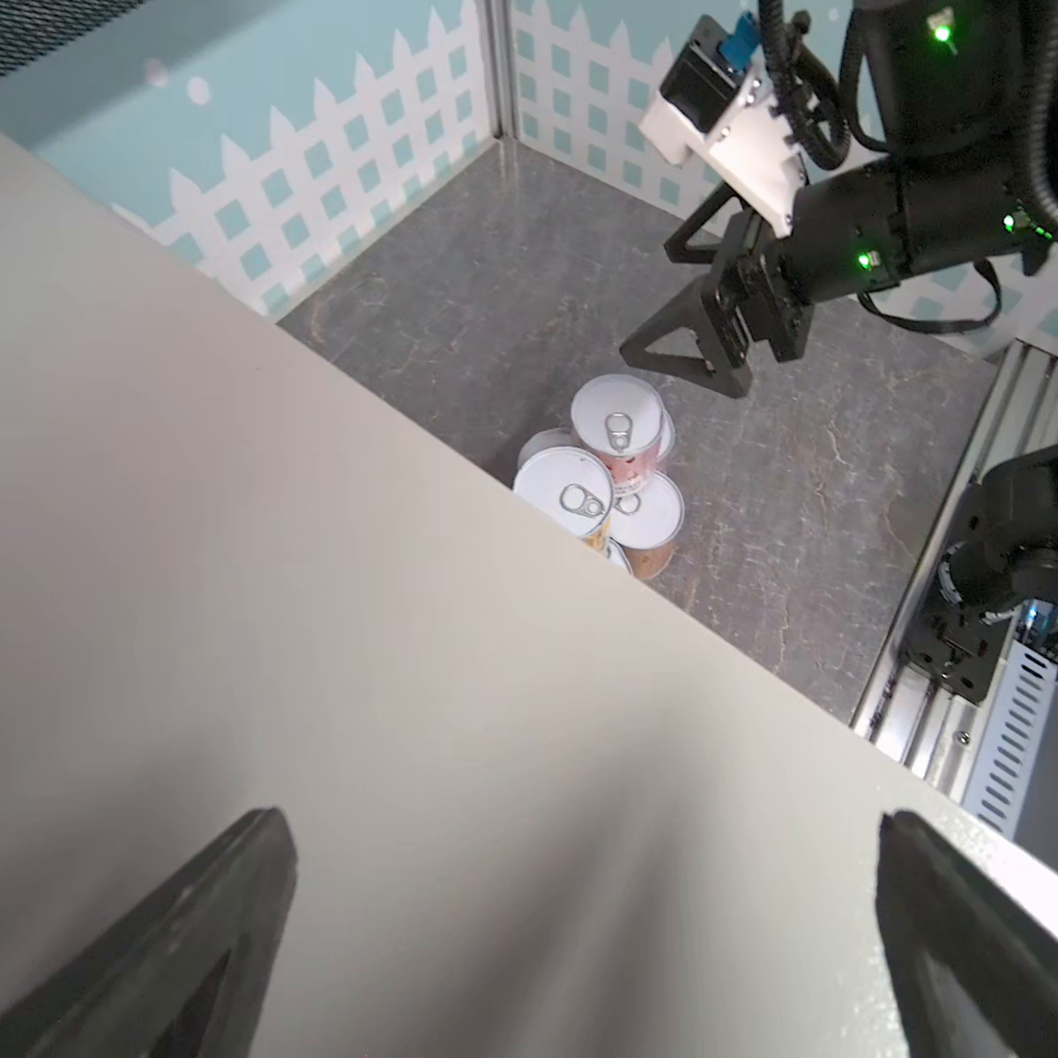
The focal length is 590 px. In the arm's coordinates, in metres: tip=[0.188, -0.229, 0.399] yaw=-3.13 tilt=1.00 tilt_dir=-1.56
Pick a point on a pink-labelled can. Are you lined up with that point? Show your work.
Pink-labelled can: pixel (645, 526)
Going straight down, the gripper lands at: (572, 860)
Error right in the image ~ 0.064 m
Error up in the image ~ 0.235 m
Image right, in the arm's axes = (cos(yaw), sin(yaw)) = (cos(-3.13), sin(-3.13)) = (-1.000, -0.012)
Image up, in the arm's axes = (-sin(yaw), cos(yaw)) = (0.012, -1.000)
Move = error right * image right + error up * image up = 0.064 * (-1.000, -0.012) + 0.235 * (0.012, -1.000) = (-0.061, -0.236) m
New position = tip + move = (0.188, -0.229) + (-0.061, -0.236) = (0.127, -0.465) m
Distance to move = sqrt((-0.061)**2 + (-0.236)**2) = 0.244 m
Lined up (within 0.02 m)? 0.244 >= 0.02, so no
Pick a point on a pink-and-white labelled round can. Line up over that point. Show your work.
Pink-and-white labelled round can: pixel (615, 406)
Going straight down, the gripper lands at: (572, 860)
Error right in the image ~ 0.038 m
Error up in the image ~ 0.304 m
Image right, in the arm's axes = (cos(yaw), sin(yaw)) = (cos(-3.13), sin(-3.13)) = (-1.000, -0.012)
Image up, in the arm's axes = (-sin(yaw), cos(yaw)) = (0.012, -1.000)
Move = error right * image right + error up * image up = 0.038 * (-1.000, -0.012) + 0.304 * (0.012, -1.000) = (-0.034, -0.304) m
New position = tip + move = (0.188, -0.229) + (-0.034, -0.304) = (0.154, -0.533) m
Distance to move = sqrt((-0.034)**2 + (-0.304)**2) = 0.306 m
Lined up before the move (within 0.02 m)? 0.306 >= 0.02, so no
